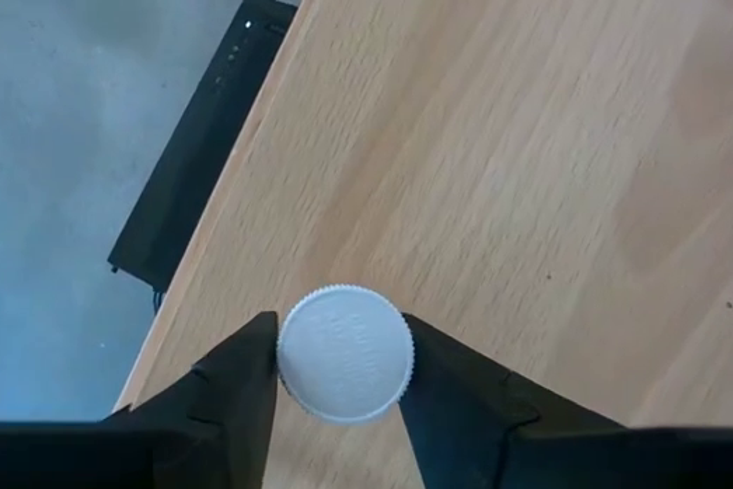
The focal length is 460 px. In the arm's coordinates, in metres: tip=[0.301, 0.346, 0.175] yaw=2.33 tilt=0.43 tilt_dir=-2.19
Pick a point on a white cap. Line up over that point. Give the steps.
White cap: pixel (346, 342)
Where the gripper would land: (343, 335)
Error right in the image ≈ 0.000 m
Error up in the image ≈ 0.001 m
Image right, in the arm's axes = (cos(yaw), sin(yaw)) = (cos(2.33), sin(2.33)) = (-0.688, 0.725)
Image up, in the arm's axes = (-sin(yaw), cos(yaw)) = (-0.725, -0.688)
Move = error right * image right + error up * image up = 0.000 * (-0.688, 0.725) + 0.001 * (-0.725, -0.688) = (-0.001, -0.001) m
New position = tip + move = (0.301, 0.346) + (-0.001, -0.001) = (0.300, 0.345) m
Distance to move = sqrt((-0.001)^2 + (-0.001)^2) = 0.001 m
Lined up before the move (within 0.02 m)? 0.001 < 0.02, so yes
